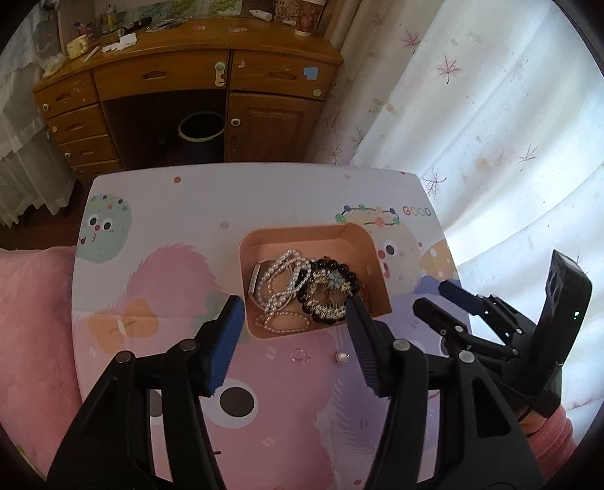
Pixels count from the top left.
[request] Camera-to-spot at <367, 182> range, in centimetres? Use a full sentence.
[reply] The spot at <367, 182> lies at roughly 42.3 cm from the camera.
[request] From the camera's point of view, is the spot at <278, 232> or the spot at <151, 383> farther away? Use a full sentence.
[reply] Comparing the spot at <278, 232> and the spot at <151, 383>, the more distant object is the spot at <278, 232>.
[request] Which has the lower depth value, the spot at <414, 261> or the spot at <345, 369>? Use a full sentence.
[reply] Weighing the spot at <414, 261> against the spot at <345, 369> for camera distance, the nearer is the spot at <345, 369>.
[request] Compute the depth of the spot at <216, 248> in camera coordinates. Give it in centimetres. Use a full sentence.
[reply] In this image, the depth of the spot at <216, 248> is roughly 29.9 cm.
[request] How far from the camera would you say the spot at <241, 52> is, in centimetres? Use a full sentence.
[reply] The range from the camera to the spot at <241, 52> is 51.3 cm.
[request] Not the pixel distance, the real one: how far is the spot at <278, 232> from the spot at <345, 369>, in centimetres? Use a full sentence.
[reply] The distance of the spot at <278, 232> from the spot at <345, 369> is about 20.3 cm.
